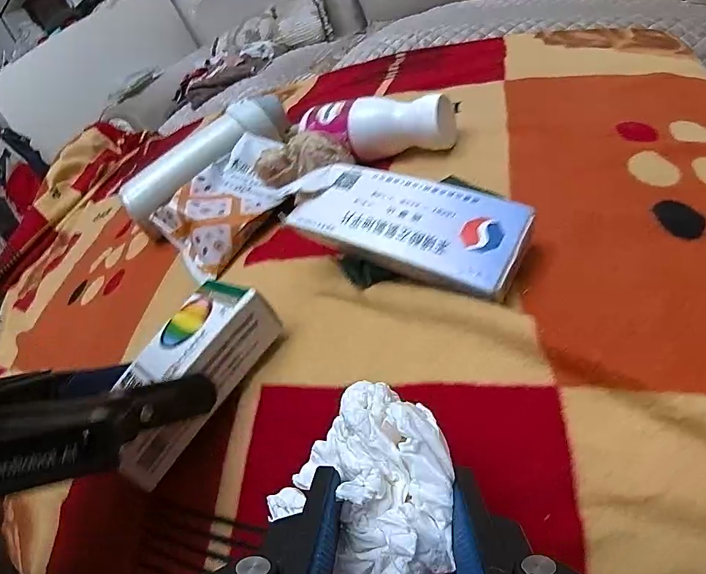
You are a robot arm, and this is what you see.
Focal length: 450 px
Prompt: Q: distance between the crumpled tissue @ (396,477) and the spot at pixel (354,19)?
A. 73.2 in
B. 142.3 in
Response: A. 73.2 in

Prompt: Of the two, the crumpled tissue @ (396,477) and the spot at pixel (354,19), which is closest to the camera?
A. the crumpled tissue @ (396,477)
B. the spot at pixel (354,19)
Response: A. the crumpled tissue @ (396,477)

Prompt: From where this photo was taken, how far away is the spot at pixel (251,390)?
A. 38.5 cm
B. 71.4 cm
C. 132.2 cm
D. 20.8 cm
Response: D. 20.8 cm

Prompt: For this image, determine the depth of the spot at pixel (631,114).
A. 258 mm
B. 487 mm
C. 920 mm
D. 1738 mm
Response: A. 258 mm

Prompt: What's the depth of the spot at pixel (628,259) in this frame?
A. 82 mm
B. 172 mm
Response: B. 172 mm

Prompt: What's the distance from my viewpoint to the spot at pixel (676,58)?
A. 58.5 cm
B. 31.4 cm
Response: B. 31.4 cm

